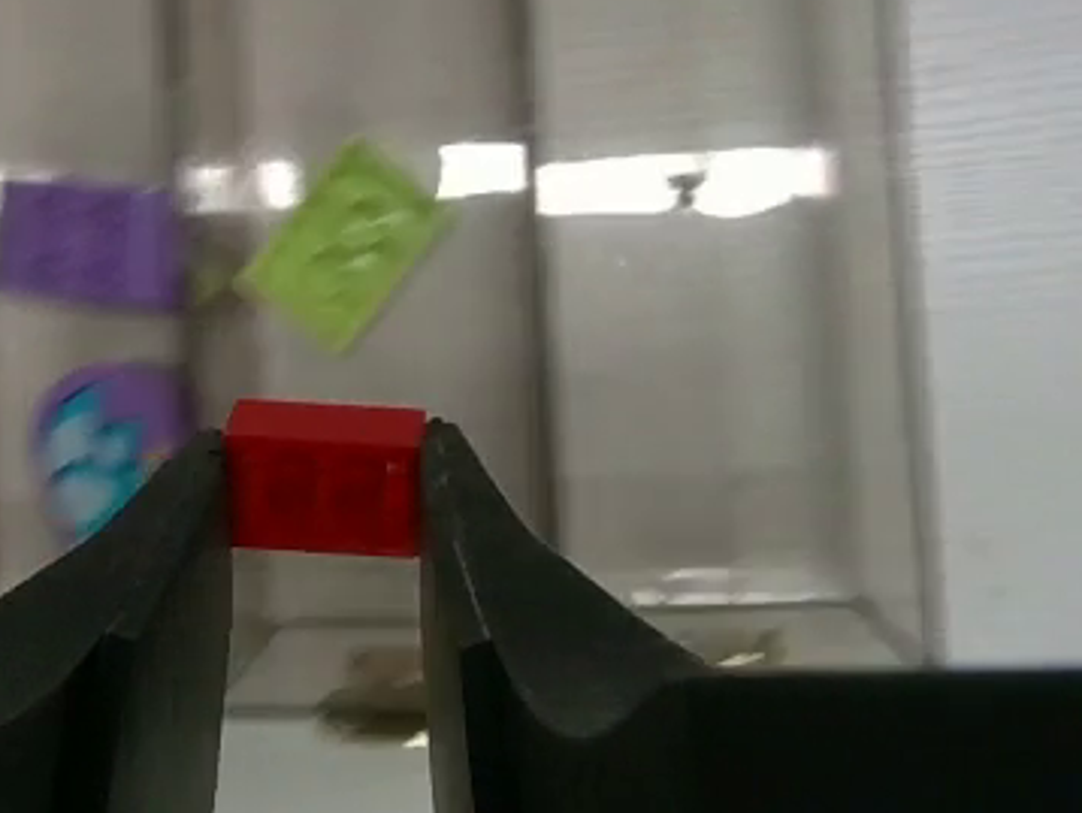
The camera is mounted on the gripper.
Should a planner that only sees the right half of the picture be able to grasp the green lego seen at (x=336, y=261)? No
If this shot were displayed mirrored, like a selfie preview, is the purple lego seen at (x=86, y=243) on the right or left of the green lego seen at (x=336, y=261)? Right
